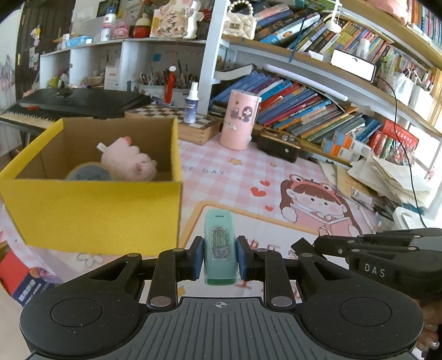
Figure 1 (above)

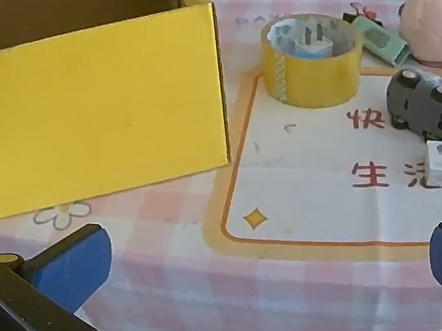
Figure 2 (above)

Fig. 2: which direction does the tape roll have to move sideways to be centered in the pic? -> left
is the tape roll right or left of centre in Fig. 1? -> left
